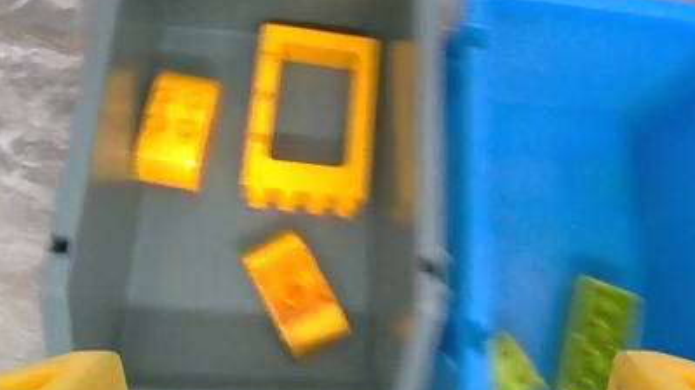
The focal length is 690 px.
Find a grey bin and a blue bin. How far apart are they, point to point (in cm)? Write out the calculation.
Grey bin: at (87, 220), depth ~ 26.7 cm
Blue bin: at (610, 168), depth ~ 42.5 cm
Difference in the image plane ~ 26.4 cm
Depth difference = 42.5 - 26.7 = 15.8 cm
Distance = sqrt(difference in the image plane**2 + depth difference**2) = sqrt(26.4**2 + 15.8**2) = 30.8 cm
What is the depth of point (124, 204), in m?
0.332
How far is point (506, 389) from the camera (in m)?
0.349
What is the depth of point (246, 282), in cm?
36.8
